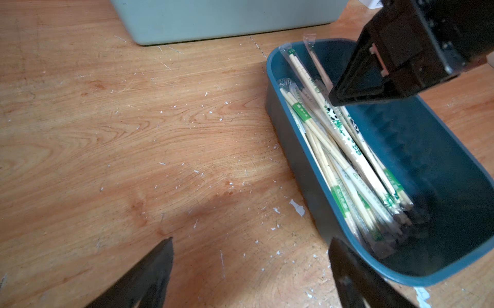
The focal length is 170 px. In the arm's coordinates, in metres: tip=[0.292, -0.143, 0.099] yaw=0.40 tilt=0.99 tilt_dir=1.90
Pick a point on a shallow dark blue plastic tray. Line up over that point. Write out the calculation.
Shallow dark blue plastic tray: at (448, 184)
Where the gripper would land: (240, 250)
Error right in the image ≈ 0.222 m
Error up in the image ≈ 0.057 m
Image right, in the arm's axes = (cos(yaw), sin(yaw)) = (cos(0.40), sin(0.40)) = (0.921, 0.389)
Image up, in the arm's axes = (-sin(yaw), cos(yaw)) = (-0.389, 0.921)
Move = error right × image right + error up × image up = 0.222 × (0.921, 0.389) + 0.057 × (-0.389, 0.921) = (0.182, 0.139) m
Target = tip + move = (0.292, -0.143) + (0.182, 0.139) = (0.474, -0.004) m
Length of the move = √(0.182² + 0.139²) = 0.229 m
Lined up to begin with (within 0.02 m)? 0.229 ≥ 0.02, so no
